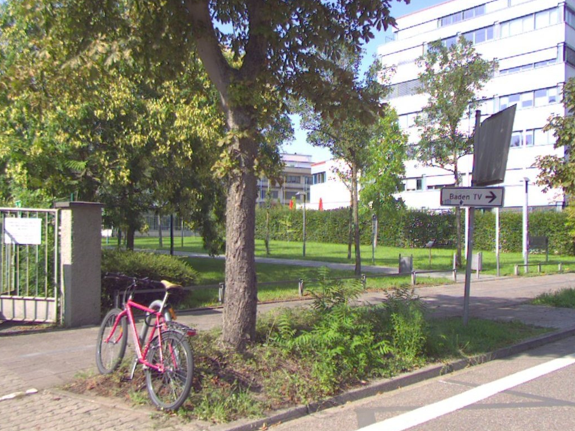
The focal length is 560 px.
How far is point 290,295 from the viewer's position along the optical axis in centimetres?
1211

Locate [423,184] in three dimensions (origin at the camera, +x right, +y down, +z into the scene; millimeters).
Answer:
(12889, -2815, 54344)

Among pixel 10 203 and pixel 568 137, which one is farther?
pixel 568 137

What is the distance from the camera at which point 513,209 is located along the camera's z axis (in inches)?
1683

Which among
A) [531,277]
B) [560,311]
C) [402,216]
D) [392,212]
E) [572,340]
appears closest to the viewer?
[572,340]

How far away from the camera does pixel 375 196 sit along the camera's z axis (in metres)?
41.4

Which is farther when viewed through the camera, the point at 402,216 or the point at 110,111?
the point at 402,216

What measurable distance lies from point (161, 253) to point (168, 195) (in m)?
2.17

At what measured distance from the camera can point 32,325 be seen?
8491mm

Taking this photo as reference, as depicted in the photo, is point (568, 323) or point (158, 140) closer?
point (568, 323)

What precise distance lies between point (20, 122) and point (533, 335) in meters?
9.65

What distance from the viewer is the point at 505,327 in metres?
8.96

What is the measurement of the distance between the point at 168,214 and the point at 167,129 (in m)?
2.21

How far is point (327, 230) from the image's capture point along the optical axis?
179ft

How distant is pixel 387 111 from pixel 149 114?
23.6 feet

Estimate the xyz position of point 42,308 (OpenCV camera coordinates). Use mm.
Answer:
(-3958, 1444, 8683)

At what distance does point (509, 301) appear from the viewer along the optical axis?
12.6 meters

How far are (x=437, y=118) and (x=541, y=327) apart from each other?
1545 cm

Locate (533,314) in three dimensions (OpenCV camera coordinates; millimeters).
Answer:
(4634, 1807, 10868)

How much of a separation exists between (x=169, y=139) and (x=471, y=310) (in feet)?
22.9

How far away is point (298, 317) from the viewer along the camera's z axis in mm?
6695

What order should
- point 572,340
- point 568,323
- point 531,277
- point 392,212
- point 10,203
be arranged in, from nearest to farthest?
point 572,340, point 568,323, point 10,203, point 531,277, point 392,212

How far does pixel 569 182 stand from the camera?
13.6 metres
